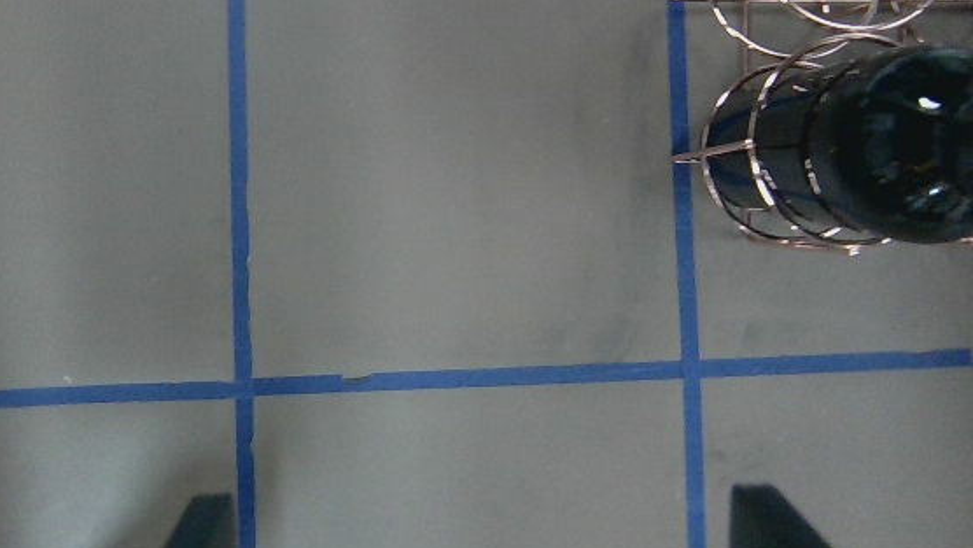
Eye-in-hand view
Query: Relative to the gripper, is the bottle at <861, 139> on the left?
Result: No.
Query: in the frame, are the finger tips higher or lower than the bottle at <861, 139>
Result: Lower.
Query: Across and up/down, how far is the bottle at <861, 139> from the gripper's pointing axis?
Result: Right by 13.9 centimeters, up by 7.1 centimeters.
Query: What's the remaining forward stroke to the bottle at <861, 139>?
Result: About 12.2 centimeters.
